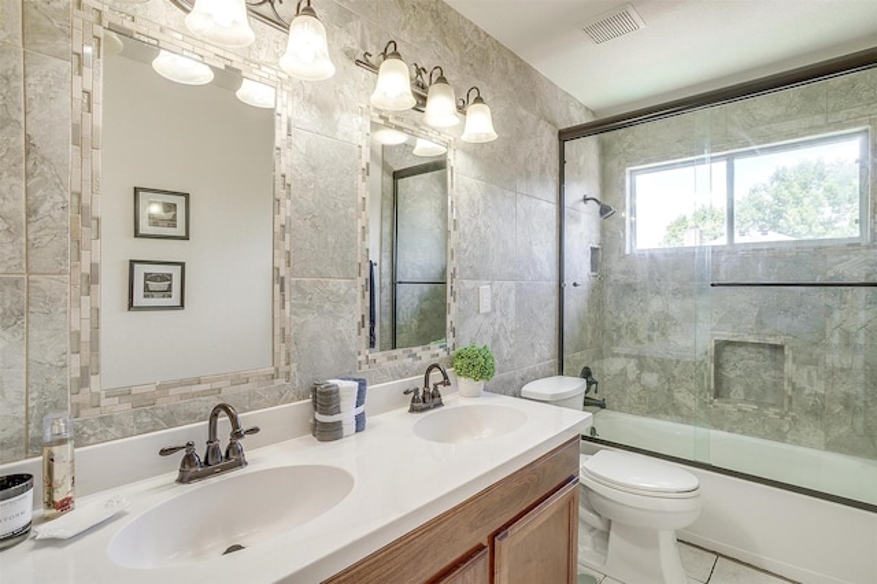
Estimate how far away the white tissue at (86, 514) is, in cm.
73.3
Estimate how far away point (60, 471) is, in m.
0.78
